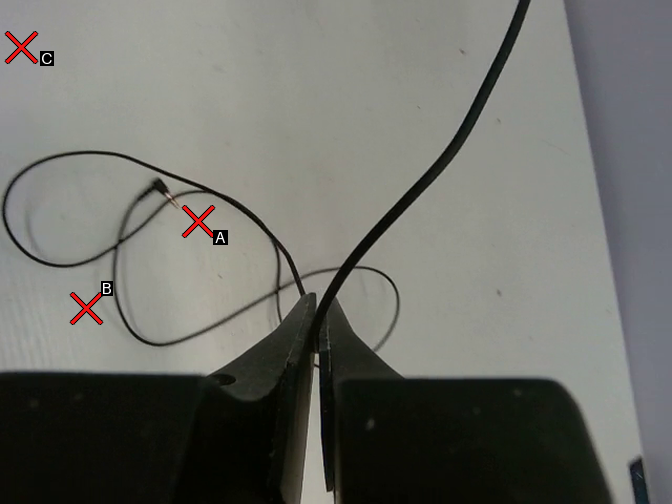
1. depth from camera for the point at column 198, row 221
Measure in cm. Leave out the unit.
33.7
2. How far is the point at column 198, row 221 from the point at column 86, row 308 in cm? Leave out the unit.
10.4
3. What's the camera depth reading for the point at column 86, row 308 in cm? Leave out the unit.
29.8
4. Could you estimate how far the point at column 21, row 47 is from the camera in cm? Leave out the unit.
29.3
